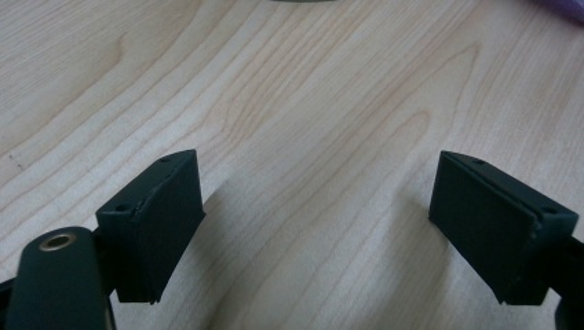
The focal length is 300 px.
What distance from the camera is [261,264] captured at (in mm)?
95

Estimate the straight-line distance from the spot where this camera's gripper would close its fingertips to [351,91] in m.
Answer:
0.043

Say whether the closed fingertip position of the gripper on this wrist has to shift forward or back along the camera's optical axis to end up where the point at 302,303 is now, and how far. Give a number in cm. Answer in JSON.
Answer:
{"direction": "back", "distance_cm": 2.4}

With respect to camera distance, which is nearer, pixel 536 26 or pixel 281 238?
pixel 281 238

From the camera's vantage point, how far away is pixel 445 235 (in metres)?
0.093

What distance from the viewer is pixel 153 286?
2.52 inches

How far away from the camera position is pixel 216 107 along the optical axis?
0.122 m

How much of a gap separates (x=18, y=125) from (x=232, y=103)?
0.279ft

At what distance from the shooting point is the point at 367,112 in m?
0.121

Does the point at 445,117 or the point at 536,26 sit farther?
the point at 536,26

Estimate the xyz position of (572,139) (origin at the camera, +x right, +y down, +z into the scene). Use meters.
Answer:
(0.109, -0.010, 0.115)

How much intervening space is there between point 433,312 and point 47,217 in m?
0.130

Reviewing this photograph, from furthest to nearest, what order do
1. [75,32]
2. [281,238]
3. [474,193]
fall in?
[75,32] > [281,238] > [474,193]

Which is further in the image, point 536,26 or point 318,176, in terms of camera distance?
point 536,26

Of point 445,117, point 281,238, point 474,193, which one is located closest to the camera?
point 474,193

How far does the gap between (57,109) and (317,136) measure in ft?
0.352

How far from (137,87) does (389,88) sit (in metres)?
0.107

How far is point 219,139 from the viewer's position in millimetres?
115

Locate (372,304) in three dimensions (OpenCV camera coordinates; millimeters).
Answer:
(24, 42, 90)

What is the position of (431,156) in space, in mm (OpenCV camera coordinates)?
(52, -3, 112)

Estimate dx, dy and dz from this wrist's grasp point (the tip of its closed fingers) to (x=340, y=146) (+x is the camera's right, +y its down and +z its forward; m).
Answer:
(0.009, -0.015, 0.000)

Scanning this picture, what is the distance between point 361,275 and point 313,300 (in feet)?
0.055

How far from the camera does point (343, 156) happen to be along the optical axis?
11.2cm

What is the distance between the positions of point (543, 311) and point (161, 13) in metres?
0.192

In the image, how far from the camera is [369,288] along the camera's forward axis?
3.62 inches

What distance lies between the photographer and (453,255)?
9.6cm

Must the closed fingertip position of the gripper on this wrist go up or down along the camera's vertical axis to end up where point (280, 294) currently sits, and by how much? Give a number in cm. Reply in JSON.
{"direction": "down", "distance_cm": 3.2}
